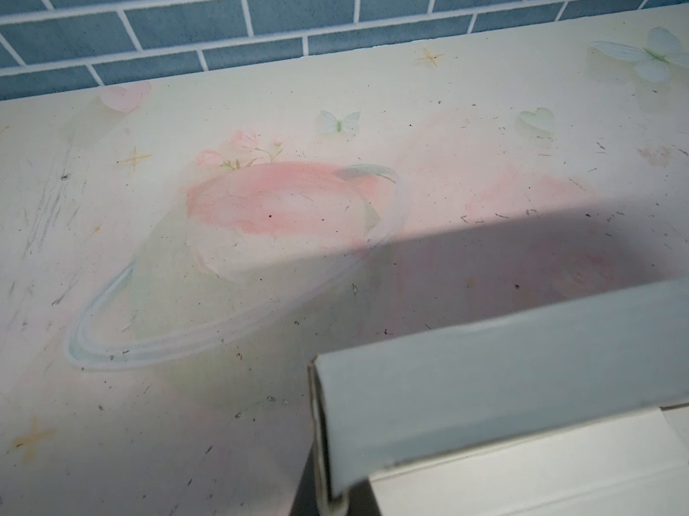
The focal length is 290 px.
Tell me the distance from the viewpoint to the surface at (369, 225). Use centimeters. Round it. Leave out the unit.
24
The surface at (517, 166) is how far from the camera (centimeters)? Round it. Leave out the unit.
28
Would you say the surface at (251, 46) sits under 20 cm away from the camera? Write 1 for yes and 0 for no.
0
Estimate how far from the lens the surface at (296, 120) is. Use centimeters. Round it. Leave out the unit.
31
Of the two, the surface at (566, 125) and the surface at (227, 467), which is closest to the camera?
surface at (227, 467)
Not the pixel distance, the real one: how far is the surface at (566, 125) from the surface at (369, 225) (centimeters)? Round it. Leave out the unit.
23
